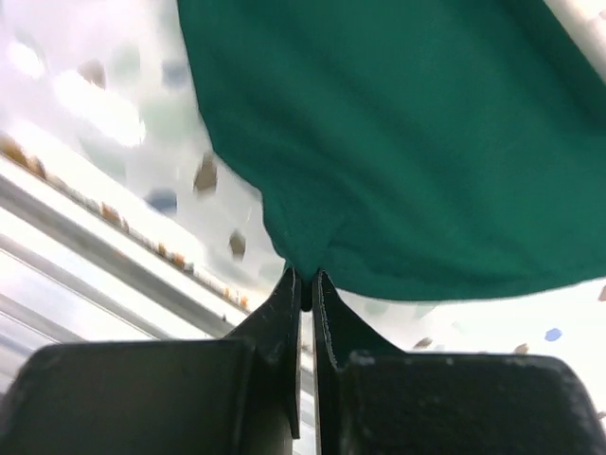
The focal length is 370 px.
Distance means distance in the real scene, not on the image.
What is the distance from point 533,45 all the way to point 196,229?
190 millimetres

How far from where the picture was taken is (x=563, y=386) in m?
0.032

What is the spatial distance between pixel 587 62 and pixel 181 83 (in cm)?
19.7

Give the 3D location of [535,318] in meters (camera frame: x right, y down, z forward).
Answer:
(0.146, 0.055, 0.240)

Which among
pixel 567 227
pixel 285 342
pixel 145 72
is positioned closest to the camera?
pixel 285 342

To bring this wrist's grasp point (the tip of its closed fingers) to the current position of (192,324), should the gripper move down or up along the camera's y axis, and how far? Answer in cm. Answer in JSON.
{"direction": "down", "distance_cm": 3.2}

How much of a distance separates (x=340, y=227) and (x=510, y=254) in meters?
0.104

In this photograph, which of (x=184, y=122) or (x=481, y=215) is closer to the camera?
(x=184, y=122)

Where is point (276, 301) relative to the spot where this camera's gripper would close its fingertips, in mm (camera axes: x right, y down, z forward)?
(-8, 2, -42)

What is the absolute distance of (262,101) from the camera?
171mm

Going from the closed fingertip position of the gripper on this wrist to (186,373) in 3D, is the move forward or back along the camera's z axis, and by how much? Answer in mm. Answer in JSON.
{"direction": "back", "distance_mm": 117}

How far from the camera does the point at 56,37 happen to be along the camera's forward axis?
15.6 centimetres

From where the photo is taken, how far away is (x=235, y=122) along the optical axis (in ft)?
0.571

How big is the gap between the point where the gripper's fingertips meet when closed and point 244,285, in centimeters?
6.4

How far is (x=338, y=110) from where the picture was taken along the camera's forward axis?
0.577 feet

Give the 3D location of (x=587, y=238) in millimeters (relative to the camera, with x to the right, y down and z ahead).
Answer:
(165, 3, 220)

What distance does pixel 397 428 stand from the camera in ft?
0.097

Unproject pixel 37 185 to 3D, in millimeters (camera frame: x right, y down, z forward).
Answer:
(-128, -23, 173)

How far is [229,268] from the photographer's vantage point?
7.81 inches

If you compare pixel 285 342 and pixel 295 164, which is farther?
pixel 295 164

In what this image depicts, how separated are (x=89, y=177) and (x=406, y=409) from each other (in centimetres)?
18.8

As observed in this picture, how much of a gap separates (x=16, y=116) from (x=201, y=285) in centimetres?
11.3

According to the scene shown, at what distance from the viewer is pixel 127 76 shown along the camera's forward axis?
164 mm

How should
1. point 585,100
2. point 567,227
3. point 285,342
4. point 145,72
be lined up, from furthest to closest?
1. point 567,227
2. point 585,100
3. point 145,72
4. point 285,342

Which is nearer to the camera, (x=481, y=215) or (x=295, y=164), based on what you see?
(x=295, y=164)

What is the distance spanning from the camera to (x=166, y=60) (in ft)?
0.540

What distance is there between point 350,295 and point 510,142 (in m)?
0.119
